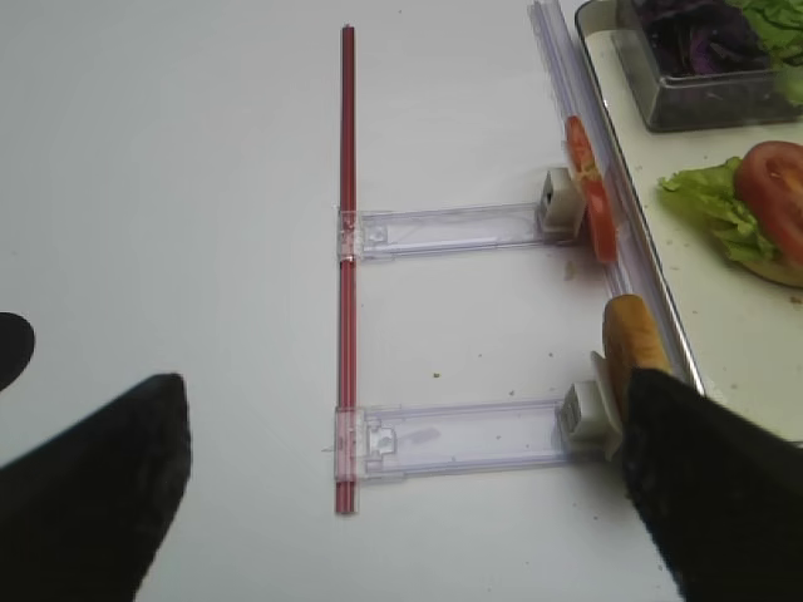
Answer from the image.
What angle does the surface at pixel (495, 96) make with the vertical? 90°
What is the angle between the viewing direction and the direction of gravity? 31°
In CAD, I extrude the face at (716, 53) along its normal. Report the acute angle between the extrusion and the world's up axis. 19°
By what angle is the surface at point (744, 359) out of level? 1°
